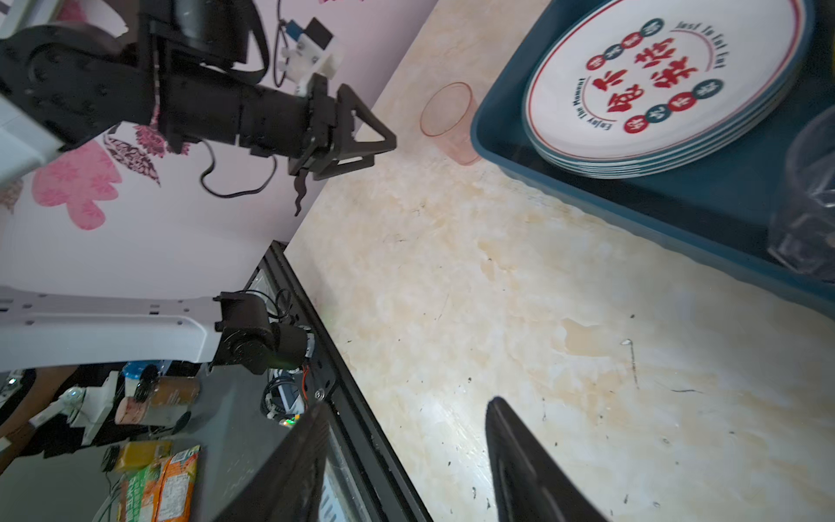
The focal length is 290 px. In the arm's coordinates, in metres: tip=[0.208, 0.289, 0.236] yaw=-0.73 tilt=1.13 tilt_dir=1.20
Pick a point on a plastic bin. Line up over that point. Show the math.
Plastic bin: at (700, 207)
Going straight down, the gripper lands at: (560, 426)
Offset right in the picture ≈ 0.146 m
Offset up in the picture ≈ 0.141 m
Picture right, in the arm's axes = (cos(yaw), sin(yaw)) = (cos(-0.73), sin(-0.73)) = (0.745, -0.667)
Picture up, in the arm's axes = (-sin(yaw), cos(yaw)) = (0.667, 0.745)
Move = offset right × picture right + offset up × picture up = 0.146 × (0.745, -0.667) + 0.141 × (0.667, 0.745) = (0.203, 0.008) m
New position = tip + move = (0.208, 0.289) + (0.203, 0.008) = (0.411, 0.297) m
Distance to move = √(0.203² + 0.008²) = 0.203 m
Already lined up (within 0.02 m)? 0.203 ≥ 0.02, so no
